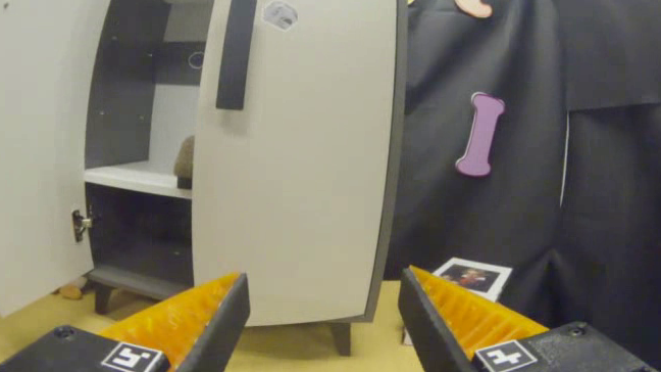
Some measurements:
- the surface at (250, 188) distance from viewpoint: 0.397 m
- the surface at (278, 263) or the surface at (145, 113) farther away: the surface at (145, 113)
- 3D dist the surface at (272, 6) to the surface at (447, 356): 0.430 m
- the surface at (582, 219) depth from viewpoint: 0.869 m
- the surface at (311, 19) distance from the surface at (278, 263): 0.366 m
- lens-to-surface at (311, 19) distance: 0.371 m
